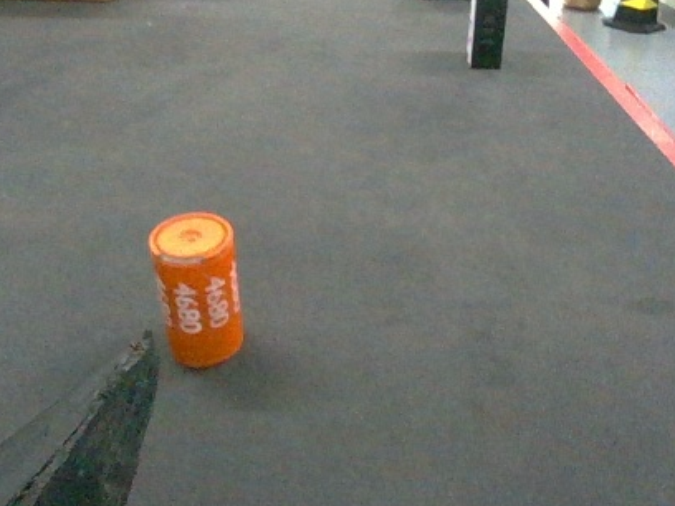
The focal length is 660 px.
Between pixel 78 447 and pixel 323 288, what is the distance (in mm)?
388

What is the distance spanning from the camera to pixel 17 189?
579mm

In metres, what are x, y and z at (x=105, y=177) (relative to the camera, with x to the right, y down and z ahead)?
(-0.210, -0.068, 0.601)

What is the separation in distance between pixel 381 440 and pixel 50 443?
29.7 centimetres

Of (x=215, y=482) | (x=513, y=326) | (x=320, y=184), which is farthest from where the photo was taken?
(x=320, y=184)

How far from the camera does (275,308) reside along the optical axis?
447 millimetres

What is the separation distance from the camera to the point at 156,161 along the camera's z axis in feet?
2.065

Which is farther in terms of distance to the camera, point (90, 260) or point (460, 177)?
point (460, 177)

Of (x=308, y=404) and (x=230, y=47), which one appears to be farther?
(x=230, y=47)

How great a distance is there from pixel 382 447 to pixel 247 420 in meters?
0.075

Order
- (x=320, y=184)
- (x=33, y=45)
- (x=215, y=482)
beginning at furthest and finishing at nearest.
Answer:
(x=33, y=45) > (x=320, y=184) > (x=215, y=482)

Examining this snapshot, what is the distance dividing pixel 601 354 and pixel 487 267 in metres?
0.108

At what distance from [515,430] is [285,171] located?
338 millimetres

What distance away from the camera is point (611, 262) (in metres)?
0.501

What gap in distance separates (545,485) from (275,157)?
1.321ft

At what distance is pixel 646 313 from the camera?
0.451 meters

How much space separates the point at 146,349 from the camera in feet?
0.334

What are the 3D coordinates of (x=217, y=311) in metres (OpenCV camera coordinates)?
(-0.068, 0.033, 0.381)

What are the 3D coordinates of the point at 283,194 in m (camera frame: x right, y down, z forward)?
(-0.046, -0.051, 0.579)

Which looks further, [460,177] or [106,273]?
[460,177]

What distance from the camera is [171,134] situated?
2.243ft

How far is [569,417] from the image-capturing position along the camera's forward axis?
373 millimetres

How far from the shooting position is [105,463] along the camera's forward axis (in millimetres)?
76
